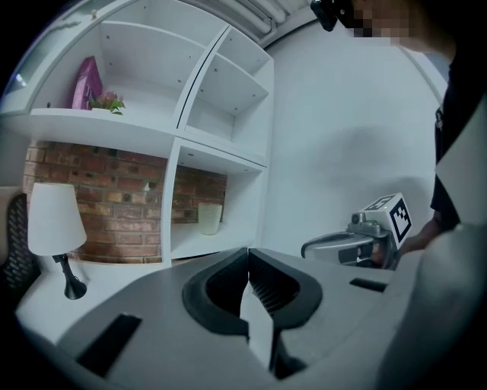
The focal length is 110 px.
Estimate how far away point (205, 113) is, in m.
0.450
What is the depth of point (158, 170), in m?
0.420
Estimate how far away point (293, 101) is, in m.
0.522
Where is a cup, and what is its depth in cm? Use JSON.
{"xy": [209, 218], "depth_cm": 33.7}
